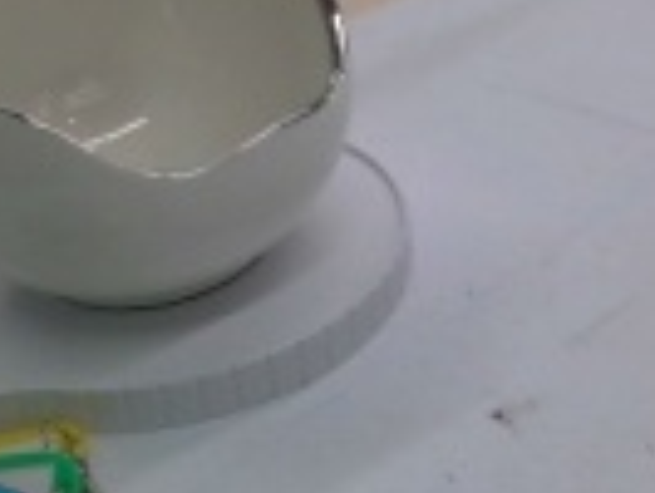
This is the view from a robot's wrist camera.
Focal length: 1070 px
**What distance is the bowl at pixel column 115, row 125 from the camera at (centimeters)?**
35.3 cm.

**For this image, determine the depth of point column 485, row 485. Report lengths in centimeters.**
26.6 cm.

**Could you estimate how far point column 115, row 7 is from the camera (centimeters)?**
34.4 cm.

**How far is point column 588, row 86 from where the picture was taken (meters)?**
0.469 m.

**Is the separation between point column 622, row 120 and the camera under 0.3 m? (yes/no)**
No.

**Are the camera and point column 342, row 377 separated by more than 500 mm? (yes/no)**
No.

